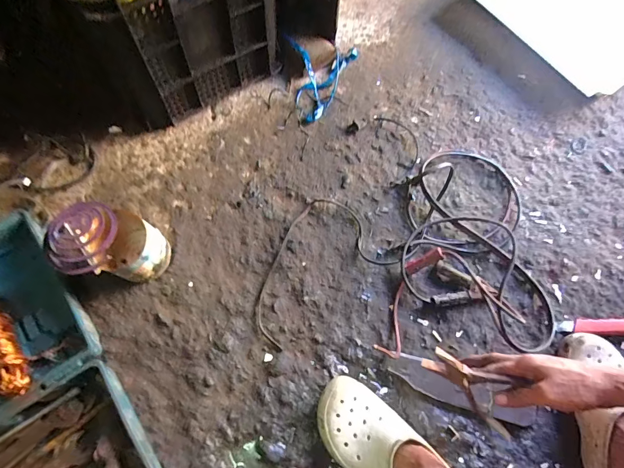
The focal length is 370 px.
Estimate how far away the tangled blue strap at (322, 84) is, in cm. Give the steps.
Edges: (308, 38), (308, 124)
Real span ≈ 18.8 cm
Span in pixels = 124 - 38 = 86 px
Depth = focal length · real span / span in pixels = 370 · 18.8 / 86 = 80.9 cm
